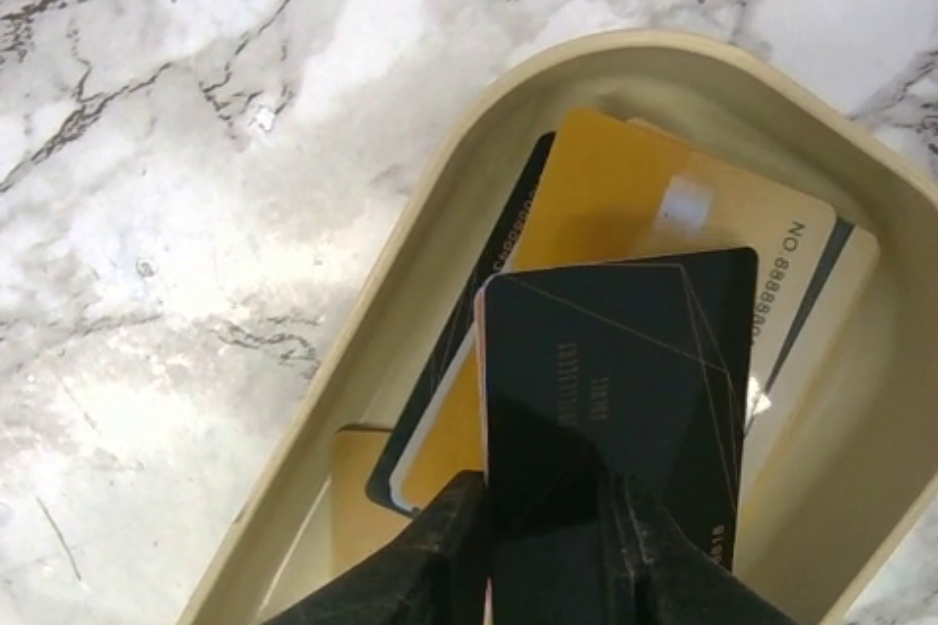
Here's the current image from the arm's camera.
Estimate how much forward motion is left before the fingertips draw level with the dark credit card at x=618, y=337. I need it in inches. 0.7 in
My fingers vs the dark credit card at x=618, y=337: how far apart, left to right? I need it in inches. right 0.5 in
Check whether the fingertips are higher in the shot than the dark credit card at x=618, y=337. no
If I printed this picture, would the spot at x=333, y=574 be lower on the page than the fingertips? yes
